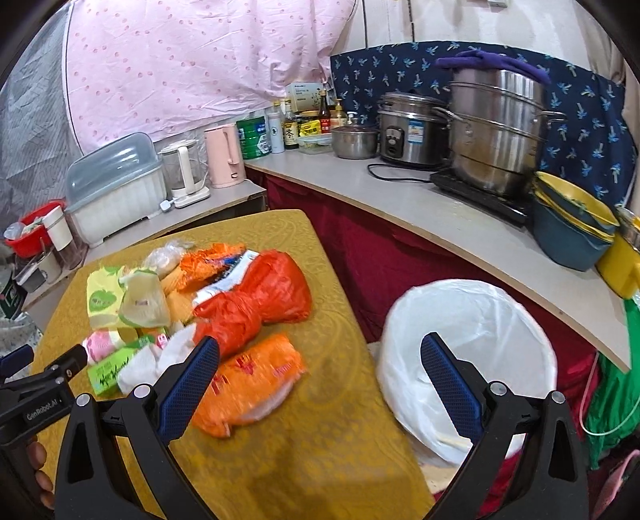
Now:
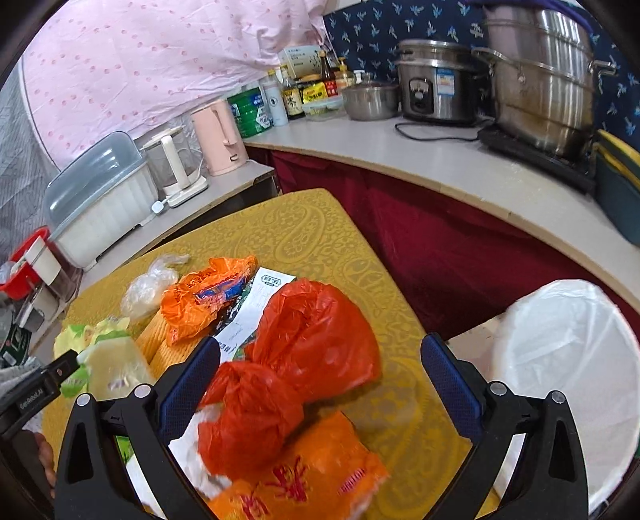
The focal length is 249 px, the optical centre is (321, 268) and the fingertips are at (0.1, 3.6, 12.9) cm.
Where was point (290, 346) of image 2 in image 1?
[260, 281]
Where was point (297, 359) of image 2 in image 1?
[262, 288]
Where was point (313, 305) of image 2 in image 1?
[275, 261]
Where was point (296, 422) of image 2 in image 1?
[256, 327]
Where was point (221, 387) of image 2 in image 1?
[215, 302]
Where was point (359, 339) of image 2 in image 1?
[298, 283]
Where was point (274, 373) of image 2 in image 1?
[248, 295]
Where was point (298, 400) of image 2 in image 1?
[259, 313]
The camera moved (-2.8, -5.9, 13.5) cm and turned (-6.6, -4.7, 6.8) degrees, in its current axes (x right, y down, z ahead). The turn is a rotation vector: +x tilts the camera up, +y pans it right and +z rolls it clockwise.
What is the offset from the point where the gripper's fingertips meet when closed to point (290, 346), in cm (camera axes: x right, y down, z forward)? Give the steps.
In image 1: (260, 281)
Lens distortion: small
Without the rotation = (260, 281) rotated by (6.6, 4.7, -6.8) degrees = (282, 258)
Shift in y = 258 − 346 = -88 px
Pixels from centre = 258 − 268 = -10 px
Depth = (focal length × move down − pixels from centre × move ahead) ÷ shift = (249 × (-5.9) − (-10) × 13.5) ÷ (-88) = (-1469.1 − (-135)) ÷ (-88) = -1334.1 ÷ (-88) = 15.2 cm
Right of the camera ≈ -2.0 cm
Down from the camera ≈ 5.0 cm
From the fingertips = (right, down, depth) − fingertips = (-2.0, 5.0, 15.2) − (0.1, 3.6, 12.9) = (-2.1, 1.4, 2.3) cm
Between the fingers? no
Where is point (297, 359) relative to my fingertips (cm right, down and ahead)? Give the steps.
In image 1: (262, 288)
Lens distortion: small
Without the rotation = (262, 288) rotated by (6.6, 4.7, -6.8) degrees = (284, 265)
Shift in y = 265 − 359 = -94 px
Pixels from centre = 265 − 268 = -3 px
Depth = (focal length × move down − pixels from centre × move ahead) ÷ shift = (249 × (-5.9) − (-3) × 13.5) ÷ (-94) = (-1469.1 − (-40.5)) ÷ (-94) = -1428.6 ÷ (-94) = 15.2 cm
Right of the camera ≈ -1.6 cm
Down from the camera ≈ 5.8 cm
From the fingertips = (right, down, depth) − fingertips = (-1.6, 5.8, 15.2) − (0.1, 3.6, 12.9) = (-1.7, 2.2, 2.3) cm
Between the fingers? no
